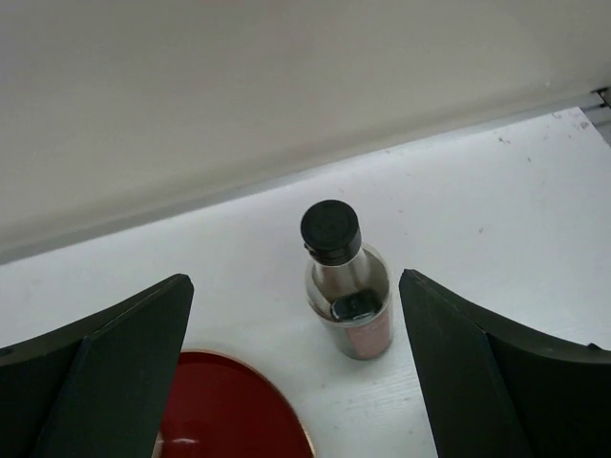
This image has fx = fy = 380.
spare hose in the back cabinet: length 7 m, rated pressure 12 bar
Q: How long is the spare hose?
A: The spare hose is 7 m long.
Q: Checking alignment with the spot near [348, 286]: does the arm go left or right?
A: Hmm, right.
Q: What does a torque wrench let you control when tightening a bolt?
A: The tightening torque
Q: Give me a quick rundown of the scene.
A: A clear bottle with a black cap stands on a white surface, with a pale wall behind it. Part of a round dark red item shows at the bottom edge. Two dark gripper fingers come in from the lower left and right.
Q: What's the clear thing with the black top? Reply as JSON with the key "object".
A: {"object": "bottle"}
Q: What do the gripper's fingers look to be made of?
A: They look like black plastic or rubber.
